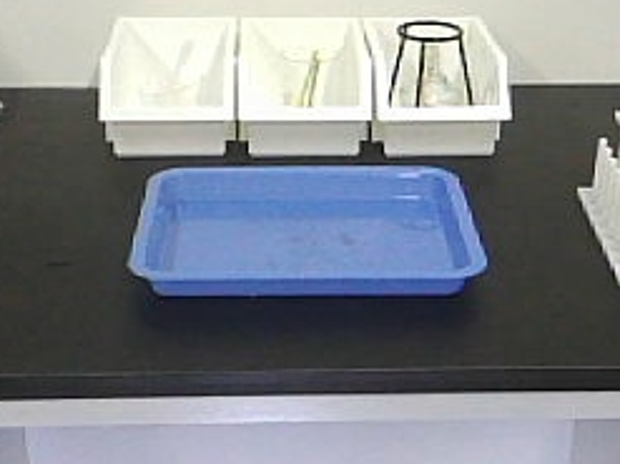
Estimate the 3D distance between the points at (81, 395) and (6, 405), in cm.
6.8
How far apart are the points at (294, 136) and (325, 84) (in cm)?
15.9
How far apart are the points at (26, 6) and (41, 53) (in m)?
0.065
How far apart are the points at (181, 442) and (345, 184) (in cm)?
38.6
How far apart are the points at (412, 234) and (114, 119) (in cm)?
38.5
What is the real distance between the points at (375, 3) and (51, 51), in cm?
43.7
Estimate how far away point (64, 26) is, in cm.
163.4
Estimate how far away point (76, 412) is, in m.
1.057
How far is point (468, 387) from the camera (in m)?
1.045
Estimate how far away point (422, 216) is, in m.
1.298
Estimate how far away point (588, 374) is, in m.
1.028
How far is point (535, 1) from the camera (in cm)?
164.1
